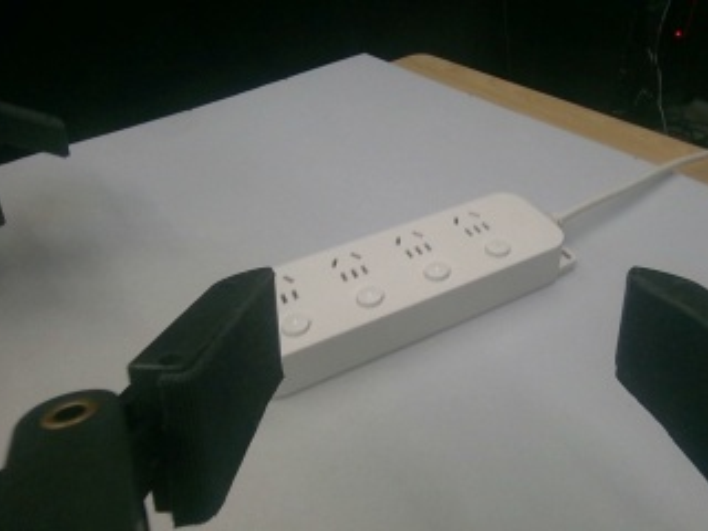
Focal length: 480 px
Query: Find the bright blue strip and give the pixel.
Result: I don't see the bright blue strip anywhere in the frame.
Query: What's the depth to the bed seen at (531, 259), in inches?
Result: I can't find the bed in this picture.
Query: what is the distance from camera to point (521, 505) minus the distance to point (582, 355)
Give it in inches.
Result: Something like -2 in.
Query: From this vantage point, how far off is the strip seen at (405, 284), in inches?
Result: Roughly 11 in from the viewpoint.
